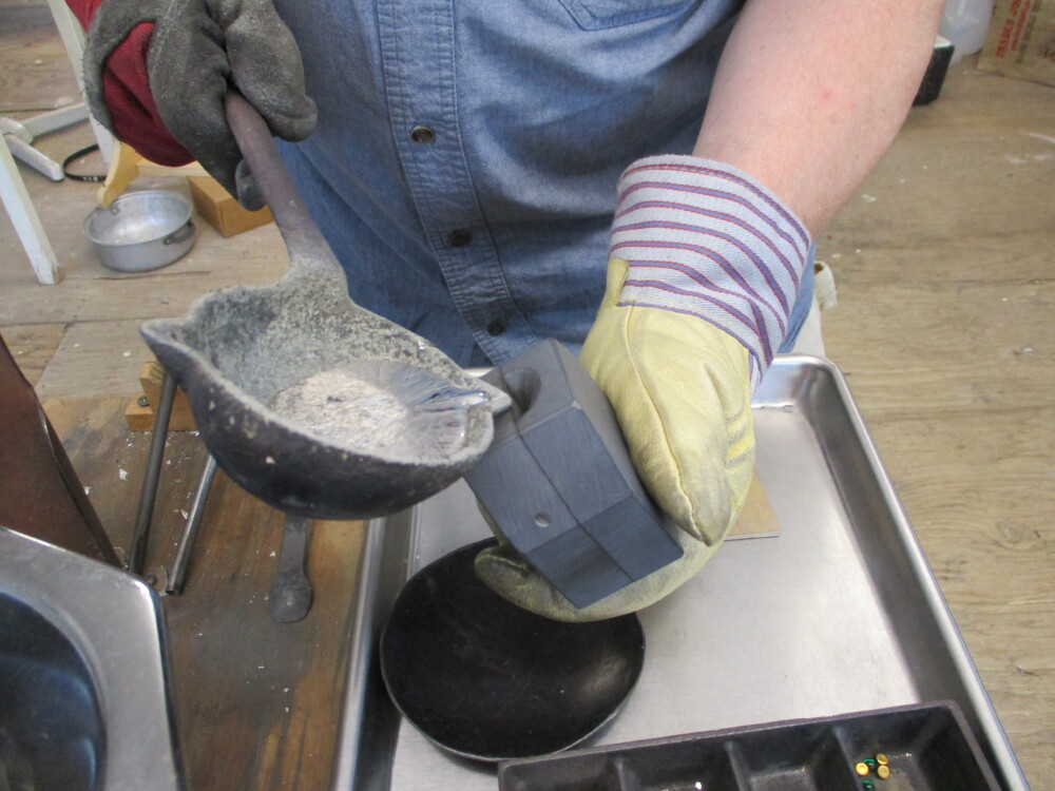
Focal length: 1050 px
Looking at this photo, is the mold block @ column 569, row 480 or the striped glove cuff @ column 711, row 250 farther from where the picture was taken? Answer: striped glove cuff
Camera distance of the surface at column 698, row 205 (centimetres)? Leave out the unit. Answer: 54.3
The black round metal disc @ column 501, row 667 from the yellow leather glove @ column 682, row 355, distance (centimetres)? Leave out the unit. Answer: 19.2
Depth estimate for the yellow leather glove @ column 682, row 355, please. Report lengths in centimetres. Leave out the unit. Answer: 52.2
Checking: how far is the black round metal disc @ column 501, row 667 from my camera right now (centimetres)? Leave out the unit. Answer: 56.3
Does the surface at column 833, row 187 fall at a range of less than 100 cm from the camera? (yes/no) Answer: yes
